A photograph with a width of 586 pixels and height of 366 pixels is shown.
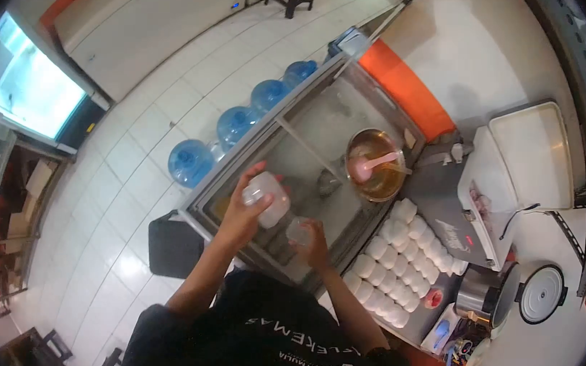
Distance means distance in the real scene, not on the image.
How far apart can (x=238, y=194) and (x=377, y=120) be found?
2.738 feet

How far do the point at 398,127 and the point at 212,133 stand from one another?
1.20 metres

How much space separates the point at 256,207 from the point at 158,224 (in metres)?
0.84

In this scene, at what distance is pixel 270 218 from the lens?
366mm

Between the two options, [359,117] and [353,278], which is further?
[359,117]

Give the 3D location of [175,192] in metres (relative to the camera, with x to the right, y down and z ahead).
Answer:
(-0.784, 0.062, 1.320)

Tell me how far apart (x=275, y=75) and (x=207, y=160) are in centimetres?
91.2

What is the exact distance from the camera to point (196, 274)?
34.4 centimetres

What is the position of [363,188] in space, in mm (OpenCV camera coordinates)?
(260, 20, 784)

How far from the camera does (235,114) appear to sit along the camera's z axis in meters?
1.08

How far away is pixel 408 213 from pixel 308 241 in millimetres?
409

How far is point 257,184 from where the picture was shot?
1.176 ft

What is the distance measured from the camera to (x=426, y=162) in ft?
2.43

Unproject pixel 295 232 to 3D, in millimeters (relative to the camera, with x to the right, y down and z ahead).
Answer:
(7, 149, 657)

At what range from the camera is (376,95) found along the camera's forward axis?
0.86 m

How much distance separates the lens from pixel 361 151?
2.573 feet

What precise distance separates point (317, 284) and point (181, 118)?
1.42m

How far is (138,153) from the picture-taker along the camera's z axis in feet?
4.36

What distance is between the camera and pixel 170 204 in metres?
1.31
